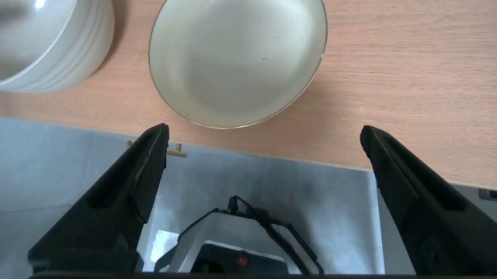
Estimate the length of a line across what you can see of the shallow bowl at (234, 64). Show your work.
Physical span ≈ 14.3 cm
Edge pixels: (149, 64), (319, 64)
Apparent span = 319 - 149 = 170 px
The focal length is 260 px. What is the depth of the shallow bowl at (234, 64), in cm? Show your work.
Depth = focal length × physical span / apparent span = 260 × 14.3 / 170 = 21.9 cm
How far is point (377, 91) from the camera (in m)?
0.20
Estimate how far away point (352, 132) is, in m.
0.19
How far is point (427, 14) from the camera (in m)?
0.20
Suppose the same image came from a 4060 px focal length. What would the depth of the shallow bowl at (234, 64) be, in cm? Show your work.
Depth = focal length × physical span / apparent span = 4060 × 14.3 / 170 = 341.5 cm
